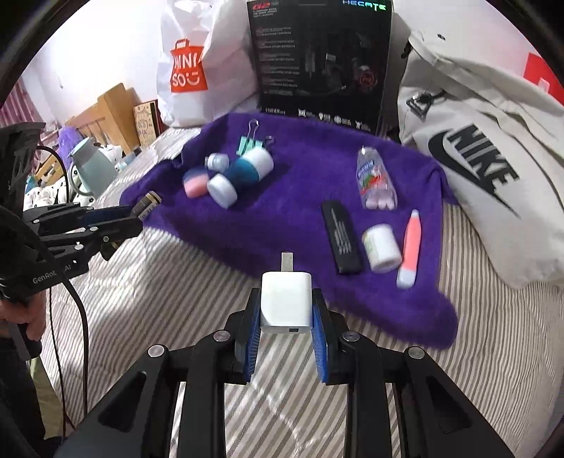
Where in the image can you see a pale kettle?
(90,166)

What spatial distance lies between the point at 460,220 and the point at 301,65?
304 mm

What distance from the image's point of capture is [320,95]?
0.275 metres

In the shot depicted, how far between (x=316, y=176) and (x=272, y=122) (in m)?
0.115

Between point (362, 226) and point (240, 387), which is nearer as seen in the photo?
point (240, 387)

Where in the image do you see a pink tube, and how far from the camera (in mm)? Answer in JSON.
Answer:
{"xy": [411, 243], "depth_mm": 177}

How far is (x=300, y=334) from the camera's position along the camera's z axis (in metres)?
0.160

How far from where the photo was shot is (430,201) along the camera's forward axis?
0.614ft

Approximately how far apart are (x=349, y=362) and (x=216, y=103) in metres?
0.393

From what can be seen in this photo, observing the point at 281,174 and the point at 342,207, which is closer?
the point at 342,207

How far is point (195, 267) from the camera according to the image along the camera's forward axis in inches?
7.90

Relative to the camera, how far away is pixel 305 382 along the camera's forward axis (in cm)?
13.8

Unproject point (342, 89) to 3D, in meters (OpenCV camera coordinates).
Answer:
(0.081, -0.218, 0.252)

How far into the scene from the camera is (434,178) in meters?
0.197

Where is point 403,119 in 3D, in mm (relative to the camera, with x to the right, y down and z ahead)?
(164, -169, 239)

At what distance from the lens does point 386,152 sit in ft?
0.768

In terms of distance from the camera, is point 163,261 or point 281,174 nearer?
point 163,261

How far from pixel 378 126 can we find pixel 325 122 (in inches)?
3.41

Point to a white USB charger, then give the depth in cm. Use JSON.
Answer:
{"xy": [286, 303], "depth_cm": 10.0}

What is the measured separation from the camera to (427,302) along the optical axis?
12.6 centimetres

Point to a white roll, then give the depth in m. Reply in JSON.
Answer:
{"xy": [382, 247], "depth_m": 0.163}
